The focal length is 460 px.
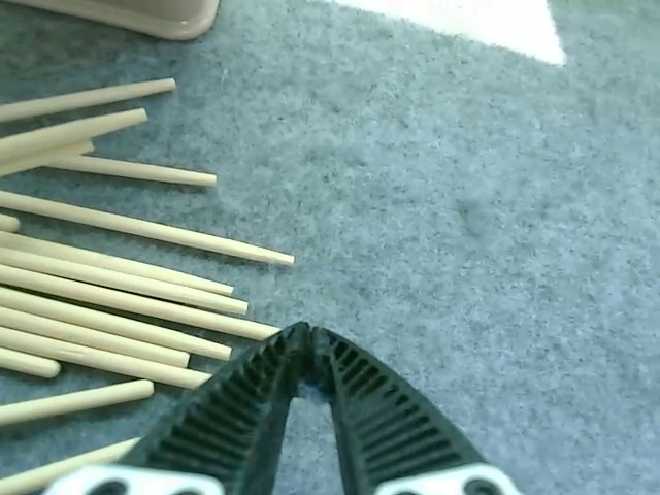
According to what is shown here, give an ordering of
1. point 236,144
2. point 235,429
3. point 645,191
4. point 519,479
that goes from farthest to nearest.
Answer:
point 645,191
point 236,144
point 519,479
point 235,429

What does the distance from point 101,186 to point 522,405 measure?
17.7 centimetres

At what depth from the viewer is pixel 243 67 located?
0.208m

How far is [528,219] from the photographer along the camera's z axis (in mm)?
213

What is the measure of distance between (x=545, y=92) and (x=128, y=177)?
0.212 metres

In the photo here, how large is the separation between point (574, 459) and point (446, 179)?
0.122 meters

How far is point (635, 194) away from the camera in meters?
0.236

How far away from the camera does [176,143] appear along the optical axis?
185mm

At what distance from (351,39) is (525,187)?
0.111 meters

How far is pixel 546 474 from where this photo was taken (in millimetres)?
169

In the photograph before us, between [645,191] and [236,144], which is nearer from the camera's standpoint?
[236,144]

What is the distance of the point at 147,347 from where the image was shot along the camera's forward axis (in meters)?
0.149

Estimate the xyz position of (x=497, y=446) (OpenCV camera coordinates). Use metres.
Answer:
(0.056, 0.072, 0.168)

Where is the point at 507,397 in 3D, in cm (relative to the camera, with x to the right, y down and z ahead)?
(6.3, 5.7, 17.6)

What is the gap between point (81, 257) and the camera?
0.156m

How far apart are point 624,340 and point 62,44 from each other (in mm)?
265

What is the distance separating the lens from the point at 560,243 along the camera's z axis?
0.694 feet

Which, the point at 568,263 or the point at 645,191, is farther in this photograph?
the point at 645,191

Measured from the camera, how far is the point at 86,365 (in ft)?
0.477

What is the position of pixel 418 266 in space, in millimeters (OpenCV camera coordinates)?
(31, 8, 189)

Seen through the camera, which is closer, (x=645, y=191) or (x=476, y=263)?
(x=476, y=263)

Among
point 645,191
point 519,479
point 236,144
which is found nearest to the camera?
point 519,479
